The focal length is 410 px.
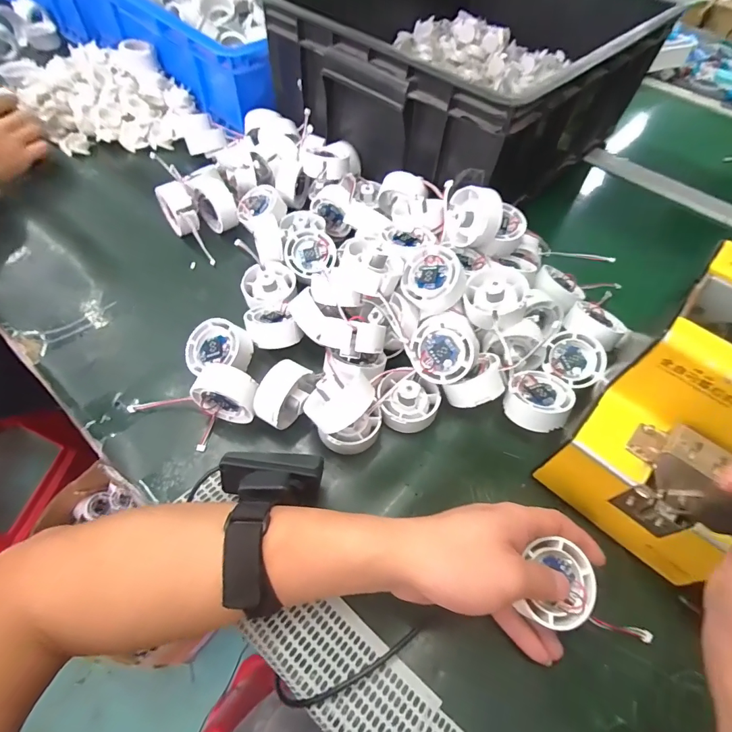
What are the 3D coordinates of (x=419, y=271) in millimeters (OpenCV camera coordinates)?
(49, -86, 372)

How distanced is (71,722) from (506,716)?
96.2 cm

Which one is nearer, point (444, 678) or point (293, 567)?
point (293, 567)

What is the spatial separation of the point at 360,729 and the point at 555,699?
127mm

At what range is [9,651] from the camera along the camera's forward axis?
0.682ft

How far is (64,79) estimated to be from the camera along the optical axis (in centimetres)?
57.0

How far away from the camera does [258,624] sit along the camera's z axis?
0.269 meters

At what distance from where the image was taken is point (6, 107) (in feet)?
1.683

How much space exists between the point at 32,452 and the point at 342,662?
860mm

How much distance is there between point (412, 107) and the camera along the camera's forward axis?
426 mm

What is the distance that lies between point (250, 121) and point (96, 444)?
45.8 cm

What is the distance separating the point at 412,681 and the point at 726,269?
347mm

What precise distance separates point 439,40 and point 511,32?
0.146 metres

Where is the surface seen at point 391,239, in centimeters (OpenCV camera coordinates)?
(2.5, -12.3, 39.5)

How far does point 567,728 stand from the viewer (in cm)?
25.5

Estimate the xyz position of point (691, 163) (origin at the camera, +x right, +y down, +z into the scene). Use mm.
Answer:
(905, -565, 1135)

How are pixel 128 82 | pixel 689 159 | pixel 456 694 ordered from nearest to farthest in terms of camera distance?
pixel 456 694 → pixel 128 82 → pixel 689 159

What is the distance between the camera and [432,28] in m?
0.641

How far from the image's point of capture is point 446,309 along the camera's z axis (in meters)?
0.368

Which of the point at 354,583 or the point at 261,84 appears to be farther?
the point at 261,84

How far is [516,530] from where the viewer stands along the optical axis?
241mm

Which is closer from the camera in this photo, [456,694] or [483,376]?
[456,694]

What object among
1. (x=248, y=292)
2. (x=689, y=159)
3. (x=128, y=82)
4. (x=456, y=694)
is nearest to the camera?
(x=456, y=694)
